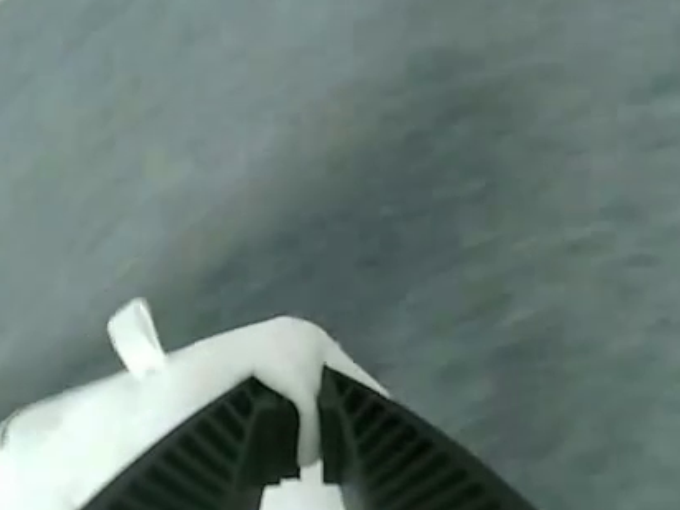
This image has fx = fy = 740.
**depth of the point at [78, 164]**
Its depth is about 36.5cm.

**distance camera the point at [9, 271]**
It's 35.7cm away.

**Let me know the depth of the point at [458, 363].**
I'd say 30.8cm.

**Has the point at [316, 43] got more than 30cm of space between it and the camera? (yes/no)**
Yes

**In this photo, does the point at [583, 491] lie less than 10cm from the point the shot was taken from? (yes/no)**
No

